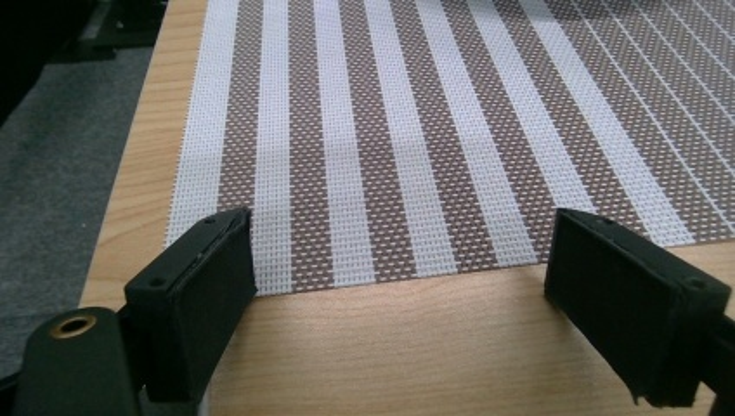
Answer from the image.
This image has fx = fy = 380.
Question: quick q: the point at 342,160 under 6.7 cm from the cam? Write 1 for yes and 0 for no.
Answer: 0

Question: Is the point at 149,201 less than 6.6 cm out from the lens? Write 1 for yes and 0 for no.
Answer: 0

Question: Which is the closer of the two, the point at 673,139 or the point at 158,56?
Answer: the point at 673,139

Question: Estimate depth: the point at 30,120. Use cm.
Answer: 103.9 cm

Question: depth of the point at 304,96
Use cm.
Answer: 13.9 cm

Question: Estimate depth: the point at 597,78. Use cm.
Answer: 14.0 cm

